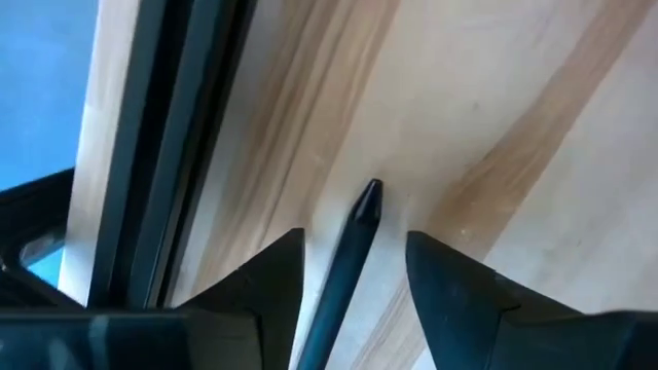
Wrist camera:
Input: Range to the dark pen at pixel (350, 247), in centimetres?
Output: About 11.0 centimetres from the camera.
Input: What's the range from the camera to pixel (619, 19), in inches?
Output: Its depth is about 3.3 inches.
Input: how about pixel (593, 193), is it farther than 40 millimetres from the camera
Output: yes
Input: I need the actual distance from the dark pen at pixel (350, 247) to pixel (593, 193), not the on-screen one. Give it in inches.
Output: 2.9 inches or so.
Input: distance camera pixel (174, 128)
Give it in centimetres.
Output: 9.1 centimetres.
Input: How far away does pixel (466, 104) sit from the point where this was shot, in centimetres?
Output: The depth is 9.4 centimetres.
